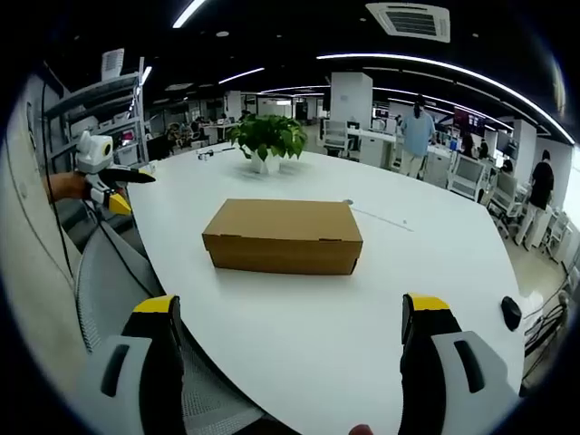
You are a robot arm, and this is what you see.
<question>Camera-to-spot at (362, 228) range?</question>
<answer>~1.7 ft</answer>
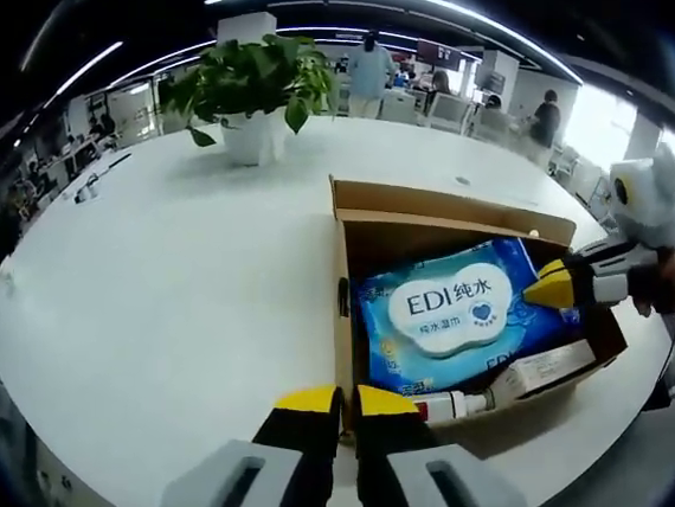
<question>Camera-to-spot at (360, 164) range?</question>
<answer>~1.7 ft</answer>
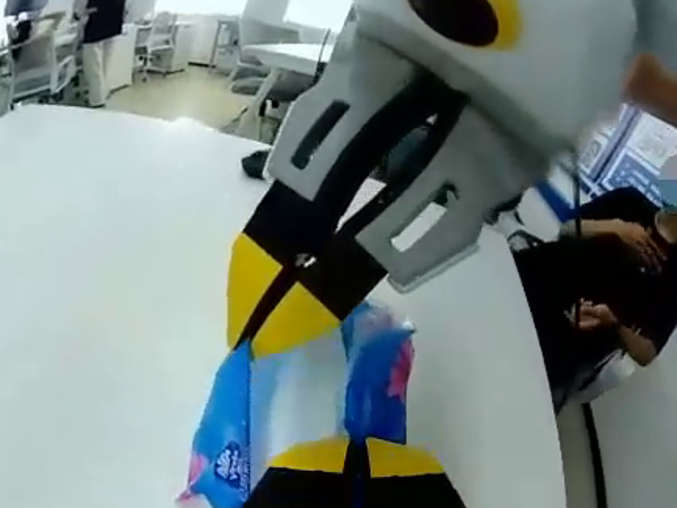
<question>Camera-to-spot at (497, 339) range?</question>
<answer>~1.0 ft</answer>
